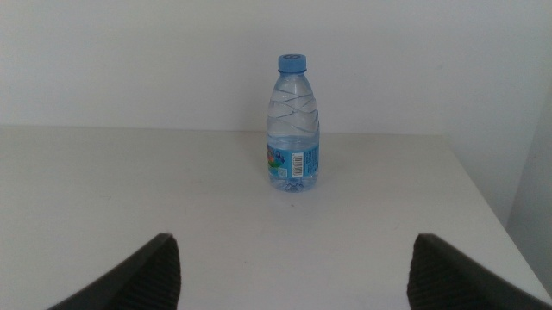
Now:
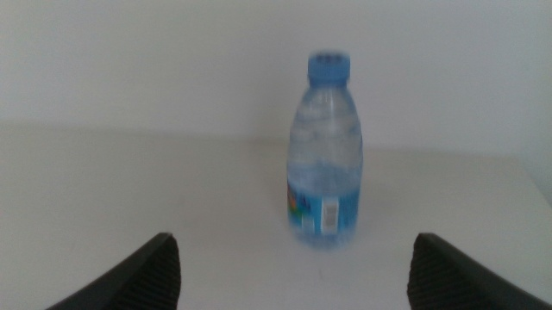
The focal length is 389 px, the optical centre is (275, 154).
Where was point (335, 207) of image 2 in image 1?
[301, 156]
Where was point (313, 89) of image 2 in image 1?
[282, 77]
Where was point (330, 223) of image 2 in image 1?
[298, 168]
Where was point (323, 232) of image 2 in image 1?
[294, 180]
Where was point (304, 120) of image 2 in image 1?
[277, 99]
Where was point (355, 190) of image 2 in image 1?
[315, 147]
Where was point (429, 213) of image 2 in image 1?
[371, 171]
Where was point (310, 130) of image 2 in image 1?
[282, 105]
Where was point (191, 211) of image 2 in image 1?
[196, 177]
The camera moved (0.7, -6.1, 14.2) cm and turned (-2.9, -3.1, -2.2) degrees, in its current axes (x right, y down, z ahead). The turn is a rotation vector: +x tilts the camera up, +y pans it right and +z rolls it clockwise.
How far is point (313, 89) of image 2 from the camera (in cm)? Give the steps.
Match in image 1: (282, 77)
Lens distortion: small
With the camera's turn undone = (282, 77) rotated by (2.9, 3.1, 2.2) degrees = (307, 57)
Shift in y = 57 − 89 = -32 px
Pixels from centre = 57 − 154 = -97 px
Depth = (focal length × move down − pixels from centre × move ahead) ÷ shift = (389 × (-6.1) − (-97) × 14.2) ÷ (-32) = (-2372.9 − (-1377.4)) ÷ (-32) = -995.5 ÷ (-32) = 31.1 cm
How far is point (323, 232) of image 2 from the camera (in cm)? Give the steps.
Match in image 1: (294, 180)
Lens distortion: small
With the camera's turn undone = (294, 180) rotated by (2.9, 3.1, 2.2) degrees = (314, 161)
Shift in y = 161 − 232 = -71 px
Pixels from centre = 161 − 154 = 7 px
Depth = (focal length × move down − pixels from centre × move ahead) ÷ shift = (389 × (-6.1) − 7 × 14.2) ÷ (-71) = (-2372.9 − 99.4) ÷ (-71) = -2472.3 ÷ (-71) = 34.8 cm
